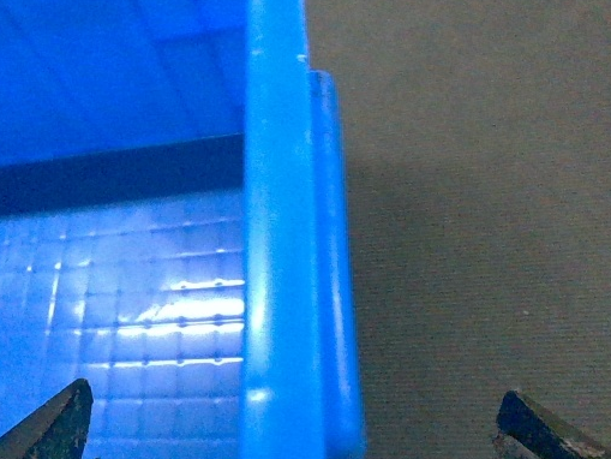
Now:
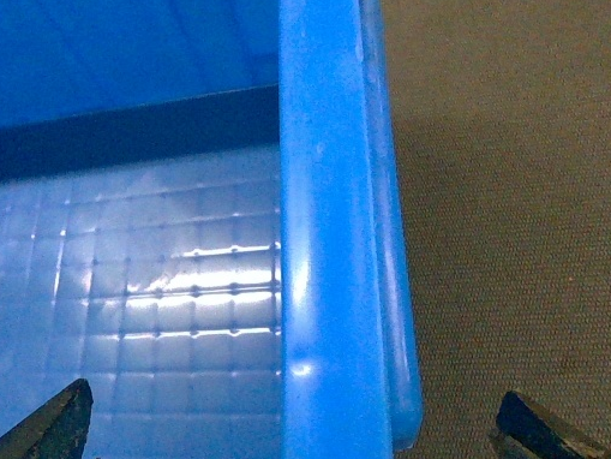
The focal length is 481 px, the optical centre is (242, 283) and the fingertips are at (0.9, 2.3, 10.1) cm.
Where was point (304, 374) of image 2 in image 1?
[257, 400]
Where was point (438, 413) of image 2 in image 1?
[405, 437]
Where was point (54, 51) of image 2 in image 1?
[53, 98]
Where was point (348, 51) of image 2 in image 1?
[300, 135]
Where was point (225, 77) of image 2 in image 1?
[212, 124]
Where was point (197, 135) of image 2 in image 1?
[186, 176]
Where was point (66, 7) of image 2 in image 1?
[64, 61]
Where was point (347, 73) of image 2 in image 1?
[298, 155]
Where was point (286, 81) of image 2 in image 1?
[250, 157]
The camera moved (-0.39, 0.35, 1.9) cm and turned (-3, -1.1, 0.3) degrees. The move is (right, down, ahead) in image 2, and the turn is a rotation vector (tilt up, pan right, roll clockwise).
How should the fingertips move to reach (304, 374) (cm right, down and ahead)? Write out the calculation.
Match in image 1: (257, 400)
Lens distortion: small
With the camera's turn undone = (257, 400) rotated by (3, 1.1, -0.3) degrees = (267, 374)
Disparity in x = 267 - 304 = -37 px
Pixels from centre = 267 - 242 = 25 px
Depth = (focal length * move right - pixels from centre * move ahead) / disparity = (481 * (-0.39) - 25 * 1.9) / (-37) = (-187.59 - 47.5) / (-37) = -235.09 / (-37) = 6.4 cm
Right of the camera = (x - centre x) * depth / focal length = (304 - 242) * 6.4 / 481 = 0.8 cm
Down from the camera = (y - centre y) * depth / focal length = (374 - 283) * 6.4 / 481 = 1.2 cm
Offset = (right, down, depth) - fingertips = (0.8, 1.2, 6.4) - (0.9, 2.3, 10.1) = (-0.1, -1.1, -3.7) cm
Between the fingers? no
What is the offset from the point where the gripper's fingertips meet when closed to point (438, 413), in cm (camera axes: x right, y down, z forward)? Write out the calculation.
Match in image 1: (405, 437)
Lens distortion: small
With the camera's turn undone = (405, 437) rotated by (3, 1.1, -0.3) degrees = (414, 410)
Disparity in x = 414 - 438 = -24 px
Pixels from centre = 414 - 242 = 172 px
Depth = (focal length * move right - pixels from centre * move ahead) / disparity = (481 * (-0.39) - 172 * 1.9) / (-24) = (-187.59 - 326.8) / (-24) = -514.39 / (-24) = 21.4 cm
Right of the camera = (x - centre x) * depth / focal length = (438 - 242) * 21.4 / 481 = 8.7 cm
Down from the camera = (y - centre y) * depth / focal length = (413 - 283) * 21.4 / 481 = 5.8 cm
Offset = (right, down, depth) - fingertips = (8.7, 5.8, 21.4) - (0.9, 2.3, 10.1) = (7.8, 3.5, 11.3) cm
Between the fingers? no
